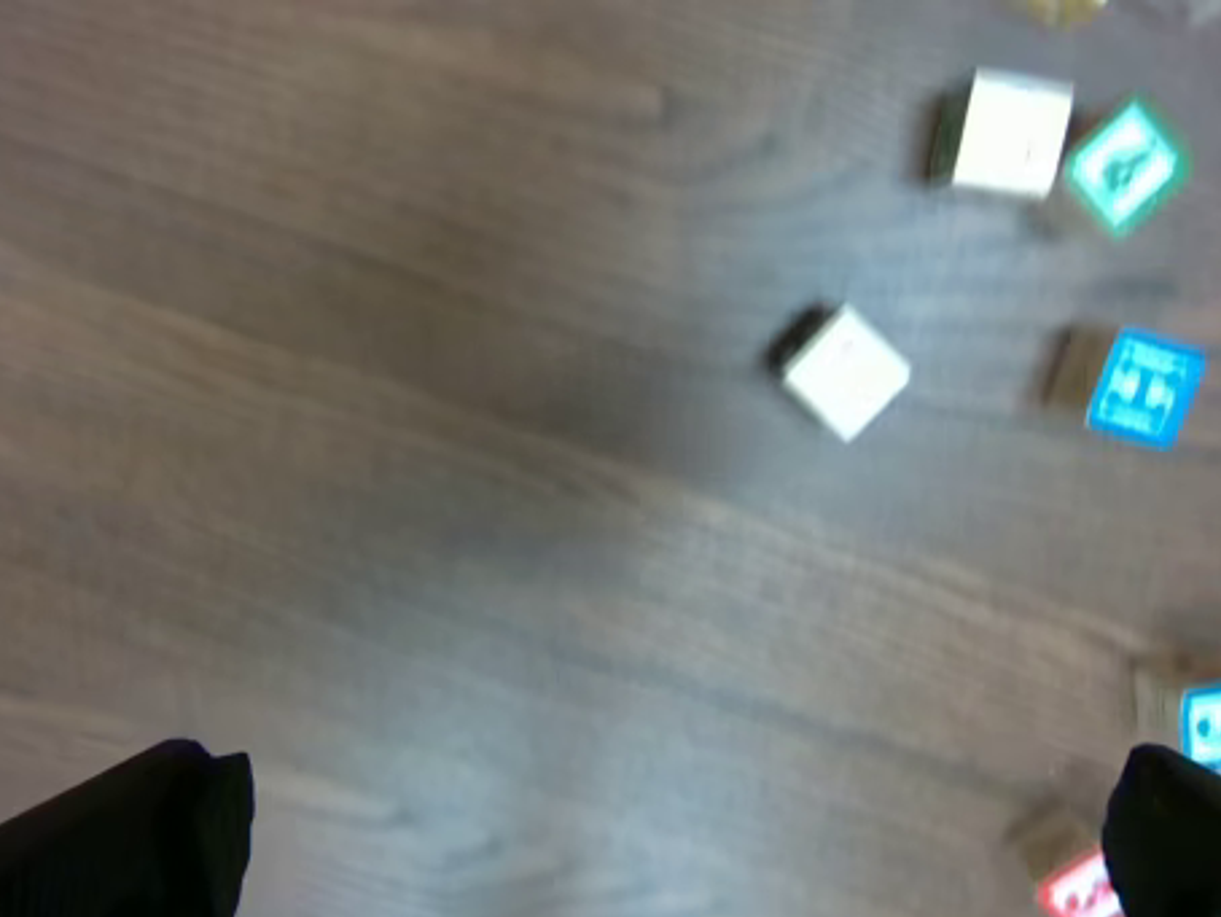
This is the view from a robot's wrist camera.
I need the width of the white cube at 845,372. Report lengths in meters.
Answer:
0.032 m
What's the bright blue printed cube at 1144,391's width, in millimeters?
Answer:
30 mm
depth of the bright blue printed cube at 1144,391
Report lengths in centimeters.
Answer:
27.6 cm
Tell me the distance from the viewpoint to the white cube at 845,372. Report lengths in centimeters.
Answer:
27.6 cm
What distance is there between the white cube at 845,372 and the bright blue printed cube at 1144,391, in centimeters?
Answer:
9.5 cm
